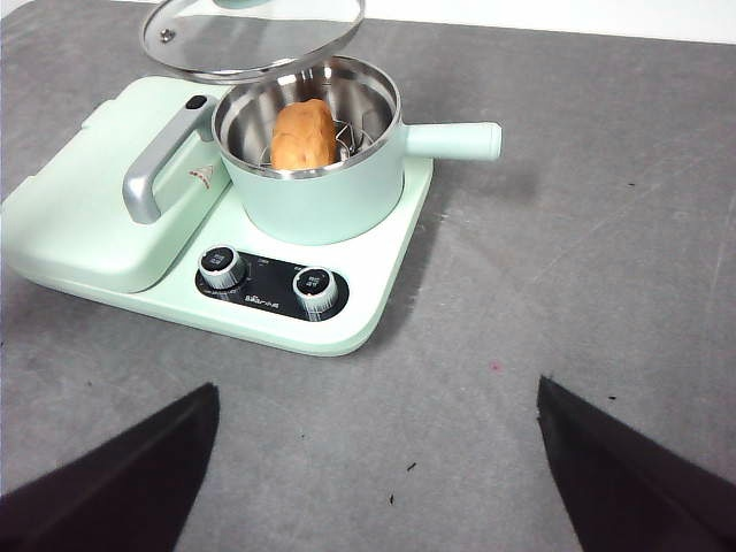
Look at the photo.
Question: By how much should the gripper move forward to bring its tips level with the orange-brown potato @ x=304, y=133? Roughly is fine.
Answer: 13 in

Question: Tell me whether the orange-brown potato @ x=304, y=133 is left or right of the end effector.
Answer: left

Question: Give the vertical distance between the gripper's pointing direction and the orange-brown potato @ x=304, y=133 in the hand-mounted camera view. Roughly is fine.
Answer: 1 in up

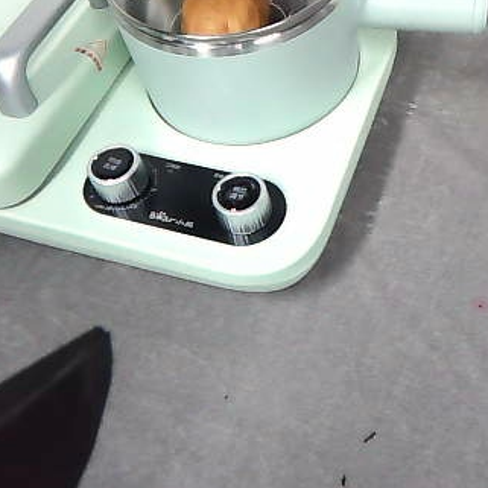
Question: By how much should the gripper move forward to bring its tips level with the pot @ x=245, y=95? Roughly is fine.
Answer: 12 in

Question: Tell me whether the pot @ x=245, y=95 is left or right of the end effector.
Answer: left

